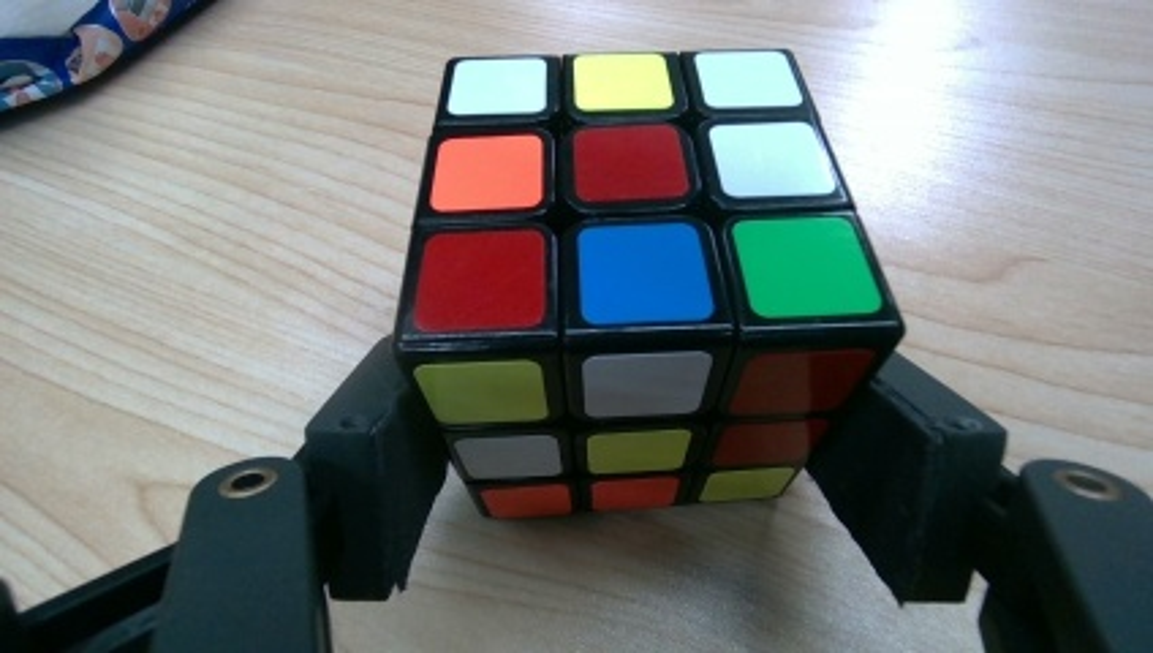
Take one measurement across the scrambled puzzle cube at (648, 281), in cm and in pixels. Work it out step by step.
Physical size ≈ 5.2 cm
Edge pixels: (404, 290), (883, 274)
Apparent size = √((883 - 404)² + (290 - 274)²) = 479 px
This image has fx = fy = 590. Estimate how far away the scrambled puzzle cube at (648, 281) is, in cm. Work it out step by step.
Depth = focal length × physical size / apparent size = 590 × 5.2 / 479 = 6.4 cm
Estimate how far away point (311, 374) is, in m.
0.129
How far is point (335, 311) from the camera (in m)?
0.138
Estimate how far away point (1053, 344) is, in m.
0.127
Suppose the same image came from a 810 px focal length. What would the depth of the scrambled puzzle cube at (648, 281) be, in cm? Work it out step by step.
Depth = focal length × physical size / apparent size = 810 × 5.2 / 479 = 8.8 cm
